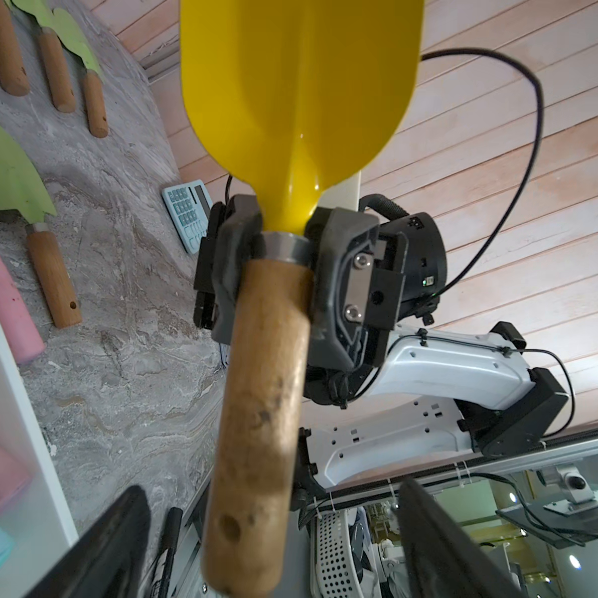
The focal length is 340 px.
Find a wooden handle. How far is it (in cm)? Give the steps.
Pixel: (250, 493)
Opposite edges: (220, 424), (297, 433)
Span in pixels = √((297 - 220)² + (433 - 424)²) = 78 px
Physical span ≈ 2.0 cm
Depth = focal length · physical span / span in pixels = 340 · 2.0 / 78 = 8.7 cm
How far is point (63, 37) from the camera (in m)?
0.424
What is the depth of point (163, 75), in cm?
70.6
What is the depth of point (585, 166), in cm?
63.3
